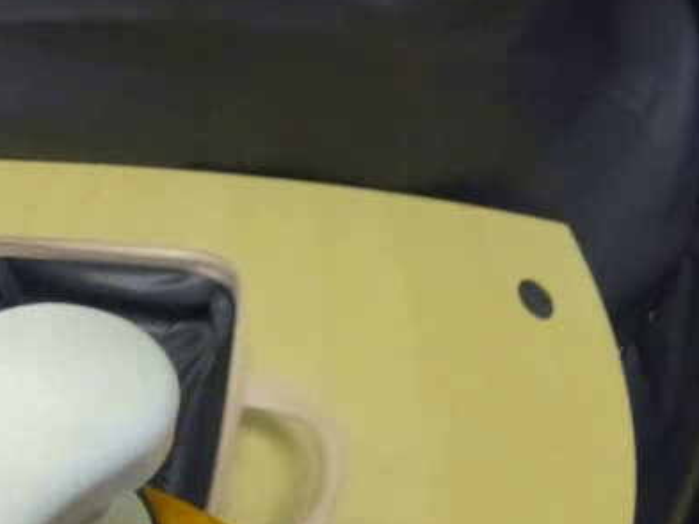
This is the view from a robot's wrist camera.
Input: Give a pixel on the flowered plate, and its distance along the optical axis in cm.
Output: not in frame
